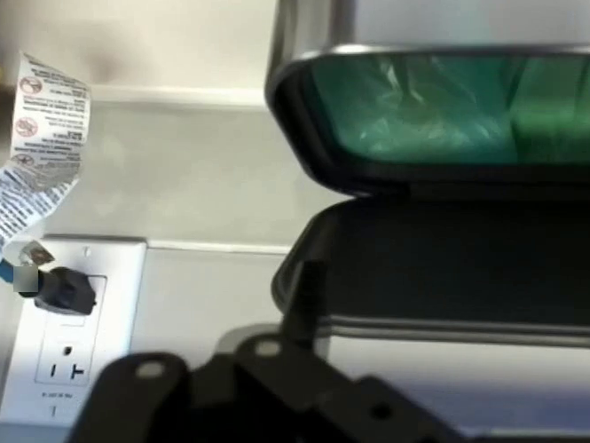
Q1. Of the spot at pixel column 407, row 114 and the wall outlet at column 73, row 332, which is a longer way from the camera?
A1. The wall outlet at column 73, row 332 is further away.

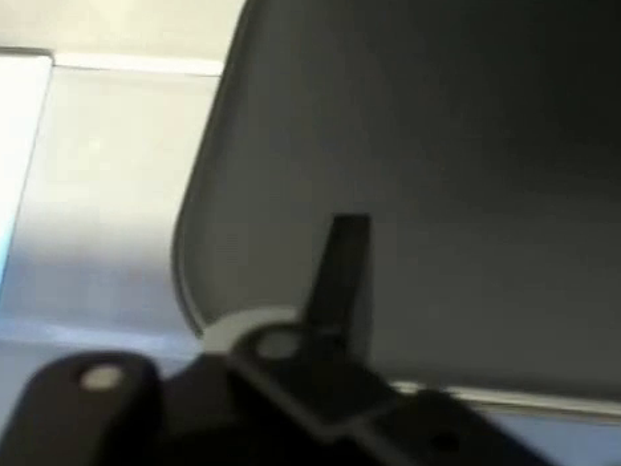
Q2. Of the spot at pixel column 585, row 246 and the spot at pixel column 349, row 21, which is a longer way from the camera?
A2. The spot at pixel column 349, row 21 is further away.

